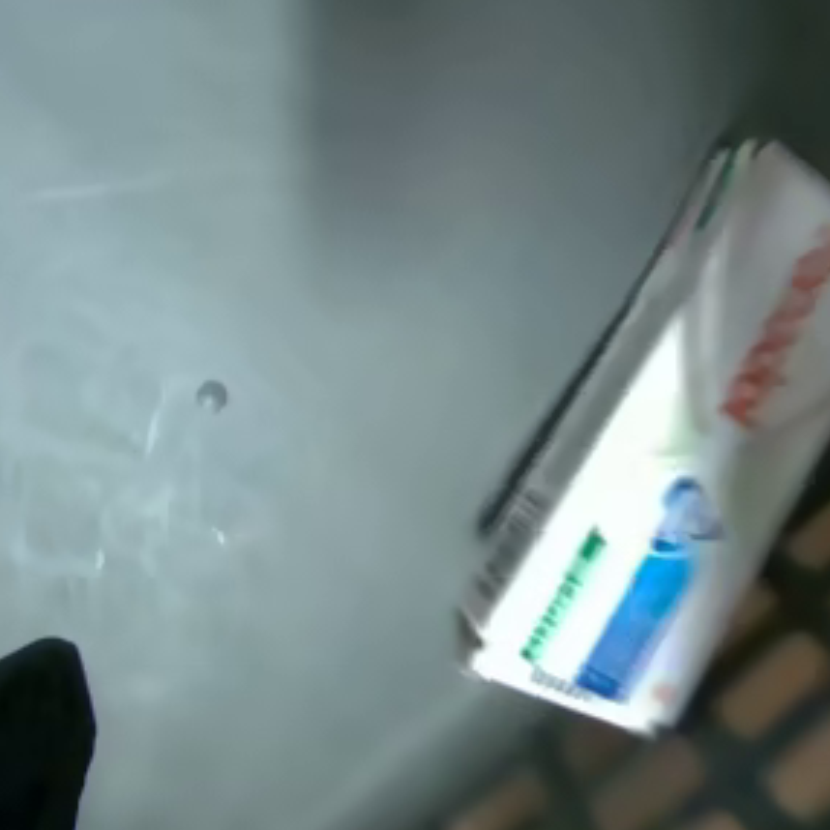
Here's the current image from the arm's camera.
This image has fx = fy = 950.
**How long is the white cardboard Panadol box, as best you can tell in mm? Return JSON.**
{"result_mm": 128}

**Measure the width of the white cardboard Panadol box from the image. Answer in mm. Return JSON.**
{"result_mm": 55}

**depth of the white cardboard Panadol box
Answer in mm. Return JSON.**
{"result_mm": 201}

